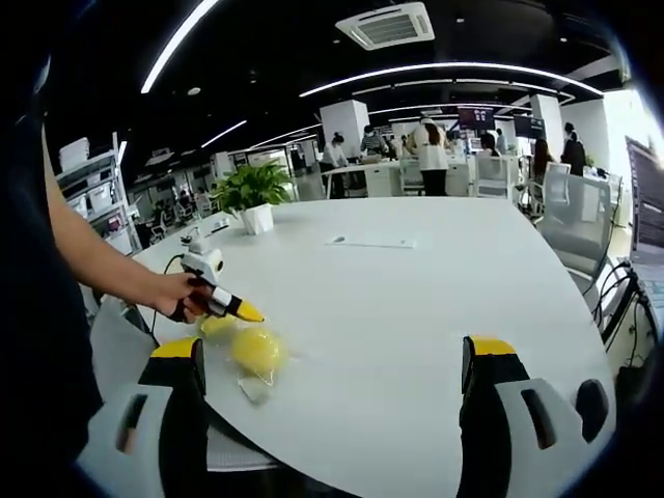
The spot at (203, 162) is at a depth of 19 ft.
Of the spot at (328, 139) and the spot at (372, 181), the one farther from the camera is the spot at (328, 139).
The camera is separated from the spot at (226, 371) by 1 ft.
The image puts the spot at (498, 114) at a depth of 15 ft.
